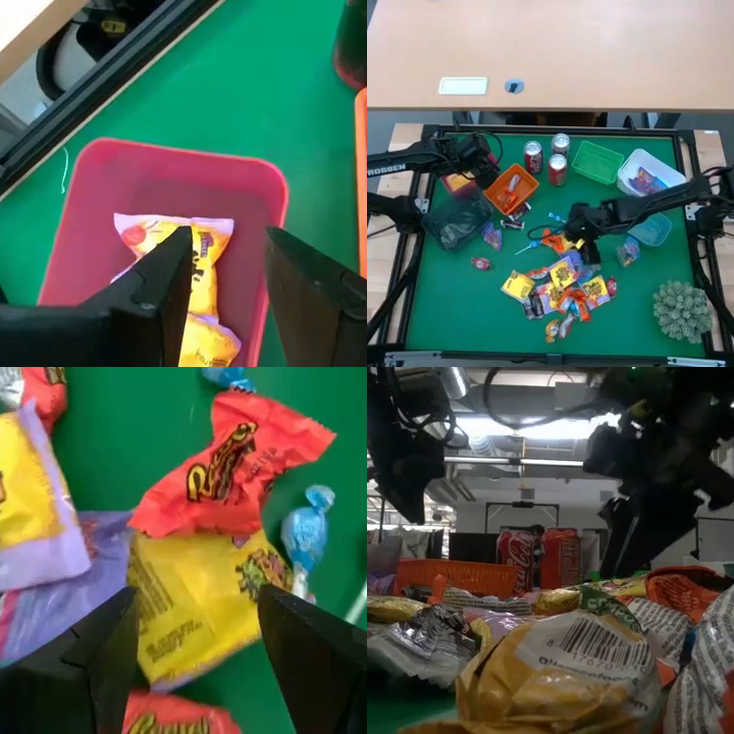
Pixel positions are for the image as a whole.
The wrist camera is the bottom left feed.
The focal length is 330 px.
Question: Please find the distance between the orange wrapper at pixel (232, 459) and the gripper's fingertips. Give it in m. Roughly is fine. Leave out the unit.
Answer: 0.06

